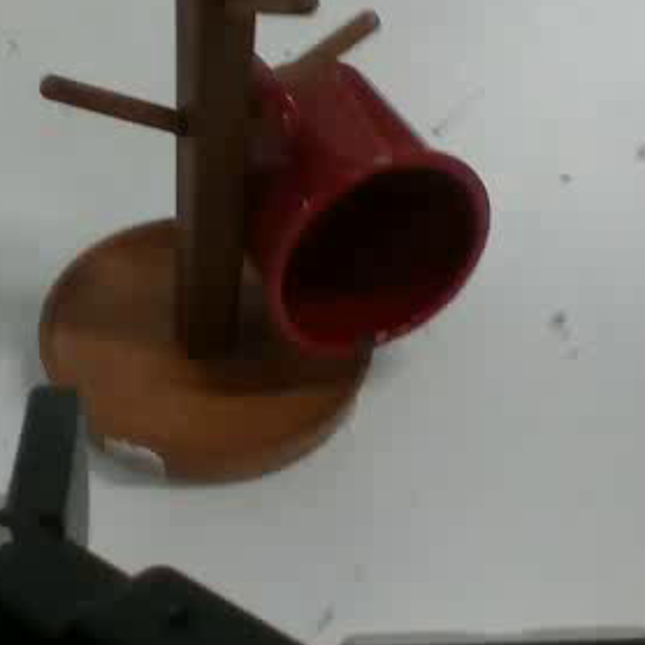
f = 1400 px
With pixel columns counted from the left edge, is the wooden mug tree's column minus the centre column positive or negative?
negative
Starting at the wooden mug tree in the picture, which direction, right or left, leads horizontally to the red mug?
right
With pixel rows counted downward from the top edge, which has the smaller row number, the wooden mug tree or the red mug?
the red mug
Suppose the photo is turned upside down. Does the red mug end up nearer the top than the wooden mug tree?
no
